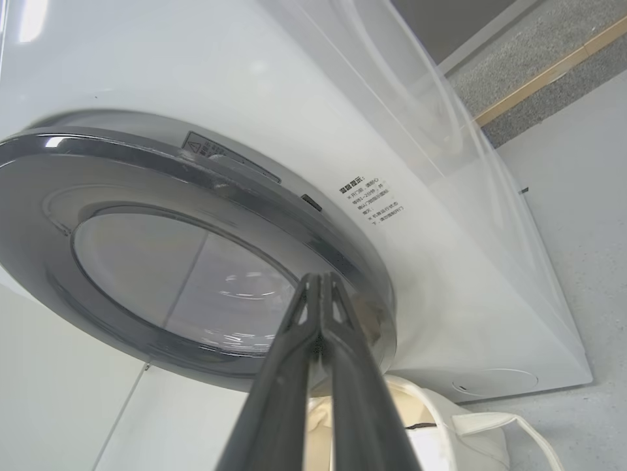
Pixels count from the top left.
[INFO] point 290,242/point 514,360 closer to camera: Point 290,242
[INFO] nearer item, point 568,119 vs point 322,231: Point 322,231
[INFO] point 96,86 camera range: 22.5 centimetres
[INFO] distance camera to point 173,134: 23.3 centimetres
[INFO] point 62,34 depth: 20.2 centimetres
